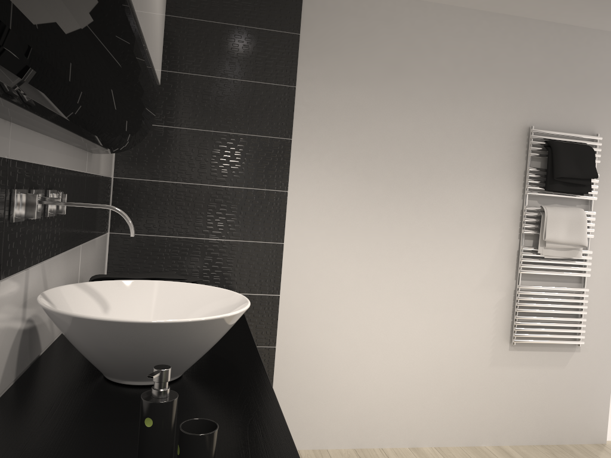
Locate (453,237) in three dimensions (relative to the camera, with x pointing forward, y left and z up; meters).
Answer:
(3.04, -0.85, -0.15)

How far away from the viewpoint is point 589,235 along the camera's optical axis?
3.17 meters

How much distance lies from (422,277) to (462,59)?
1.26m

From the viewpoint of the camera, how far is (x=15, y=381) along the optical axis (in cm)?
134

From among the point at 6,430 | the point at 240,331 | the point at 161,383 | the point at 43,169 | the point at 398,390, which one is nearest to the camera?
the point at 161,383

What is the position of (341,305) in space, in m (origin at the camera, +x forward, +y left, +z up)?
(2.92, -0.20, -0.52)

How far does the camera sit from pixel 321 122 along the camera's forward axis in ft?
9.38

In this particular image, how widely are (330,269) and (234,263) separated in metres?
0.53

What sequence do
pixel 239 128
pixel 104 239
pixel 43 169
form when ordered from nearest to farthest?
pixel 43 169 → pixel 104 239 → pixel 239 128

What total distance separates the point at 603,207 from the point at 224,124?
234 cm

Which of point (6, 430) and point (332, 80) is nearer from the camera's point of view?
point (6, 430)

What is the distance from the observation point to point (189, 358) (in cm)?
136

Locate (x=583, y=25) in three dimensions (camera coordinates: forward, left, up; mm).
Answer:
(3146, -1652, 1105)

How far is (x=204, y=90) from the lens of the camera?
8.94ft

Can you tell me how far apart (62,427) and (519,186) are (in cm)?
274

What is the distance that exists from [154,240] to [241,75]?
97 cm

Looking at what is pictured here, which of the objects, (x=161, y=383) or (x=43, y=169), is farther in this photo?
(x=43, y=169)

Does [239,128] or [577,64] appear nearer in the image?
[239,128]

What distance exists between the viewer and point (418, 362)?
3.02 meters

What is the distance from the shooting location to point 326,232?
2.89 metres

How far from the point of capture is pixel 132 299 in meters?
1.67

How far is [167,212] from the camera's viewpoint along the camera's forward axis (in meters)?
2.71

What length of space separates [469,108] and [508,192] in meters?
0.54
